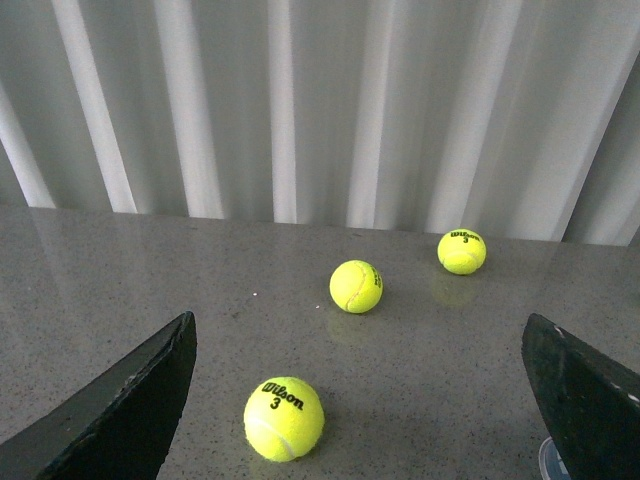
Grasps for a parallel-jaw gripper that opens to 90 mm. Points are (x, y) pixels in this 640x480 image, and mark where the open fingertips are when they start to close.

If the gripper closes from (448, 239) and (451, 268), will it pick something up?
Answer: Yes

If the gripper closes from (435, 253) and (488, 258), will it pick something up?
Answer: Yes

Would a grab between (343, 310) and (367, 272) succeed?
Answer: Yes

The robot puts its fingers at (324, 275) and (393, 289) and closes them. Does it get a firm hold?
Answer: Yes

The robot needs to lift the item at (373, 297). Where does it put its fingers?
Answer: [[322, 280], [390, 298]]

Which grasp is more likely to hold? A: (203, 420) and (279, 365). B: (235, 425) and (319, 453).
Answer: B

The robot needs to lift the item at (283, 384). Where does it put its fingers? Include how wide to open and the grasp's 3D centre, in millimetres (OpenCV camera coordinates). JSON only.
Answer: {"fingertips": [[231, 423], [334, 421]], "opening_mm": 86, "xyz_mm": [-30, 149, 334]}

